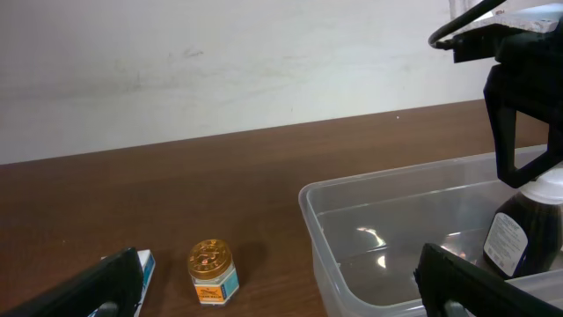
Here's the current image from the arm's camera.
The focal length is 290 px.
Is the small gold-lidded jar left or right of the gripper, and by how much? Tell me briefly. Approximately 60mm to the left.
In this image, is the white cap less than 200mm from the tips of the fingers? Reply YES or NO. NO
Estimate depth: the small gold-lidded jar. Tell me briefly. Estimated at 246mm.
